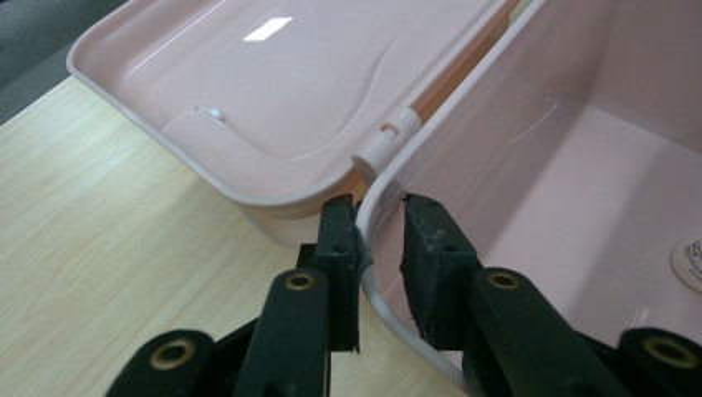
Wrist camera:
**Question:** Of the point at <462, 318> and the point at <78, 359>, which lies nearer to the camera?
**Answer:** The point at <462, 318>

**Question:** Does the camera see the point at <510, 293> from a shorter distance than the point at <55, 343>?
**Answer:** Yes

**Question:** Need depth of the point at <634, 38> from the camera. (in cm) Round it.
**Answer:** 19 centimeters

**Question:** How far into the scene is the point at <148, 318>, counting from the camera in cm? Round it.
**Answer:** 21 centimeters

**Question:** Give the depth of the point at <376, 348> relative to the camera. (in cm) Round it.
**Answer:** 19 centimeters

